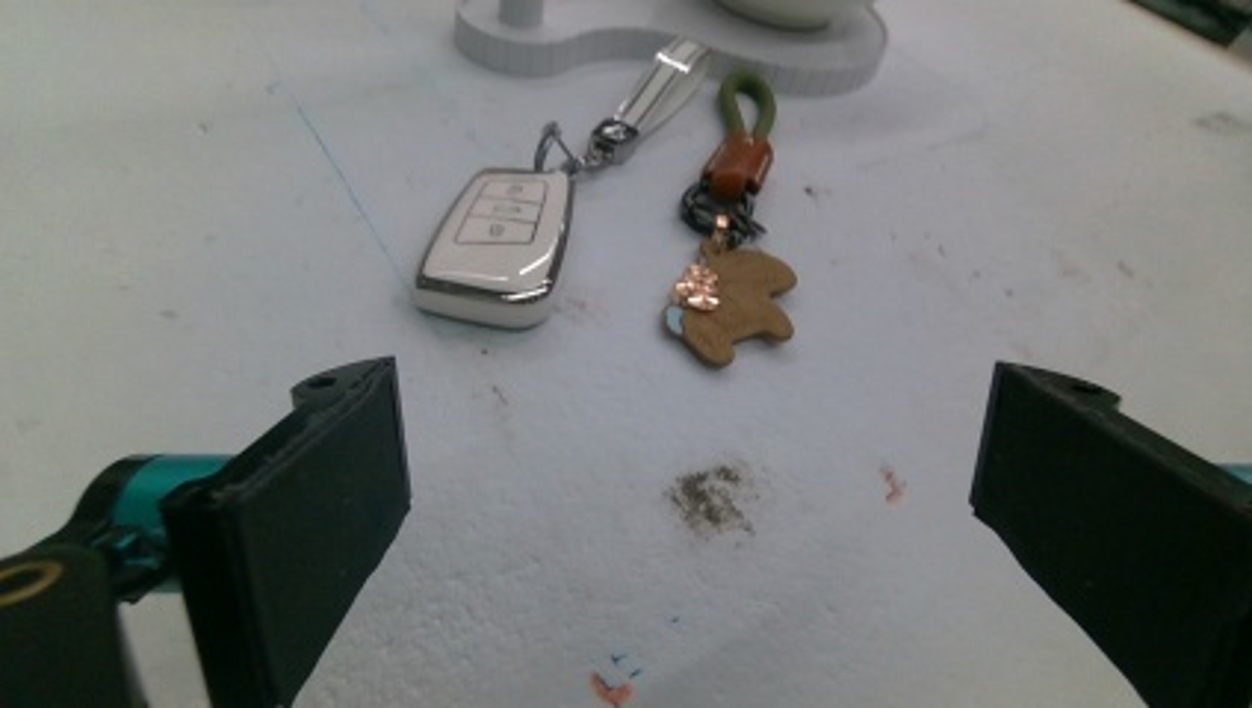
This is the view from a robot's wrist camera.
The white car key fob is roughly 3.8 cm across.
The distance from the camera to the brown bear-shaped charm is 20.8 cm.
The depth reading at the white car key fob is 18.4 cm.
